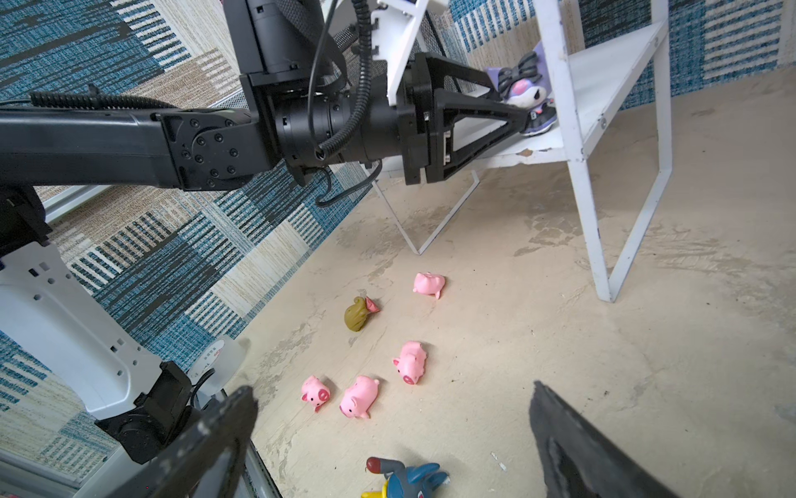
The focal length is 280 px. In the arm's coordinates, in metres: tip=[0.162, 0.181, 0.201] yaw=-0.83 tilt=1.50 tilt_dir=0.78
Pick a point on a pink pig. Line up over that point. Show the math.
Pink pig: pixel (360, 395)
Going straight down, the gripper lands: below the image
Gap right in the image ≈ -0.135 m
Gap up in the image ≈ 0.137 m
Image right, in the arm's axes = (cos(yaw), sin(yaw)) = (cos(-0.83), sin(-0.83)) = (0.675, -0.738)
Image up, in the arm's axes = (-sin(yaw), cos(yaw)) = (0.738, 0.675)
Move = gap right * image right + gap up * image up = -0.135 * (0.675, -0.738) + 0.137 * (0.738, 0.675) = (0.010, 0.192) m
Target = tip + move = (0.162, 0.181) + (0.010, 0.192) = (0.172, 0.373) m
Length of the move = sqrt(0.010^2 + 0.192^2) = 0.192 m
Lined up already (within 0.02 m)? 0.192 >= 0.02, so no
